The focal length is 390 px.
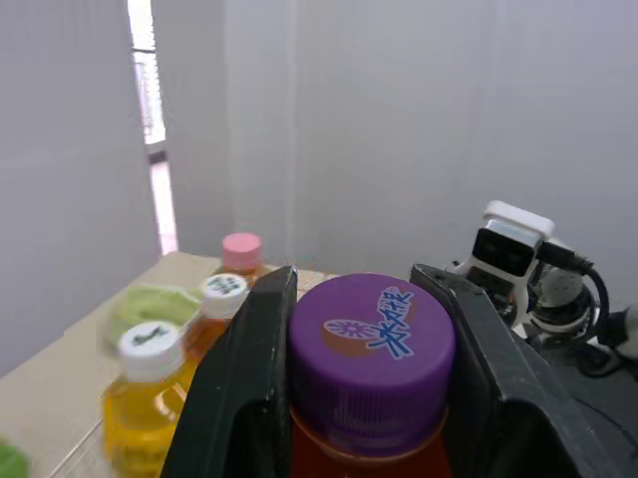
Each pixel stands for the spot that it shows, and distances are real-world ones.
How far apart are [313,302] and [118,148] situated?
927 mm

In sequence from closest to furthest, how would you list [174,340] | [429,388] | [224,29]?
1. [429,388]
2. [174,340]
3. [224,29]

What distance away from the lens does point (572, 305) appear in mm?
355

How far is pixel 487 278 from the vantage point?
11.25 inches

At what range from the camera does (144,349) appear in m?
0.208

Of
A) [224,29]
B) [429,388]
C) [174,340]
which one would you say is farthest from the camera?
[224,29]

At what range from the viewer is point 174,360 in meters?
0.217

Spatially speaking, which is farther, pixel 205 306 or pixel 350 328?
pixel 205 306

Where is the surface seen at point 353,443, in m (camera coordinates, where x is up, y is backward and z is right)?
(-0.034, -0.065, 0.006)

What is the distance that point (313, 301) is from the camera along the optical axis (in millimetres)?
79

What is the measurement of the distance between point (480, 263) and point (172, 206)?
3.036ft

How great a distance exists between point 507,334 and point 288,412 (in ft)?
0.134

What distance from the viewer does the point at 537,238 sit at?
0.265 m

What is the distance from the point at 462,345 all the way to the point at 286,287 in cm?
3.6

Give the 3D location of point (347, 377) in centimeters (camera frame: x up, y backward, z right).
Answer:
(-2.2, -6.2, 0.4)

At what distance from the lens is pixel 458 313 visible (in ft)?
0.241

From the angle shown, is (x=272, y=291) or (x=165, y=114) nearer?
(x=272, y=291)

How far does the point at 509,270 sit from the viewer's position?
0.898 feet

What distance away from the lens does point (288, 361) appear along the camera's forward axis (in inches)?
2.79

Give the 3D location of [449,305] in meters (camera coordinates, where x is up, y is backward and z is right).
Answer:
(-0.013, -0.078, 0.026)

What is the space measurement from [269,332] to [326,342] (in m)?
0.010

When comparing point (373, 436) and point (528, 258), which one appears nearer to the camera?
point (373, 436)

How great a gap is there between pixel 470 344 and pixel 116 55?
38.32 inches
